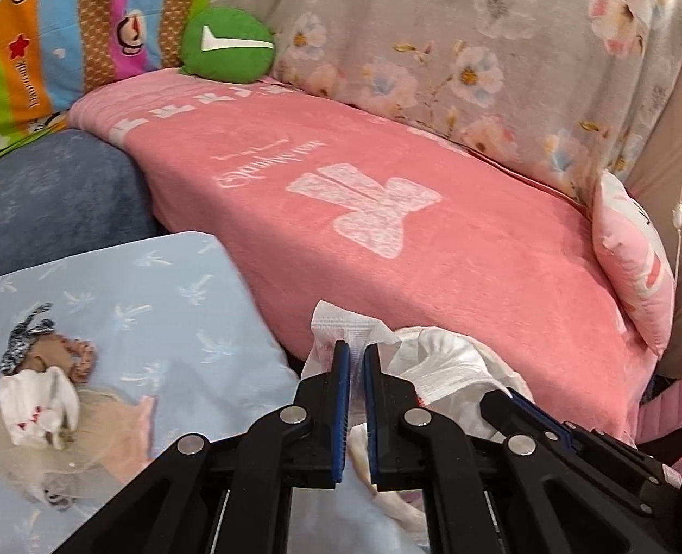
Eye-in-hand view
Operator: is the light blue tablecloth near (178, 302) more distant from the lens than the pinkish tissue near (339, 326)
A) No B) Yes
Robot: B
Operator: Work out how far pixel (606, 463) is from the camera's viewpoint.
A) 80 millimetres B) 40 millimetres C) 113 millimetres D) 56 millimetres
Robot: C
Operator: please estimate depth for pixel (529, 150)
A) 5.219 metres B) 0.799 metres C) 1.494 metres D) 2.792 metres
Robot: B
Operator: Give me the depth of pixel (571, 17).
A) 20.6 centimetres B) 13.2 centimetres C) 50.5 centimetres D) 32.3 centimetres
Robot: C
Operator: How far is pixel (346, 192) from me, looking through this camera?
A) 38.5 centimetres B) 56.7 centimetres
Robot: B
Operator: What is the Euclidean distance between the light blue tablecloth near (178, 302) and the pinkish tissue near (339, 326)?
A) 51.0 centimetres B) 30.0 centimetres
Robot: B
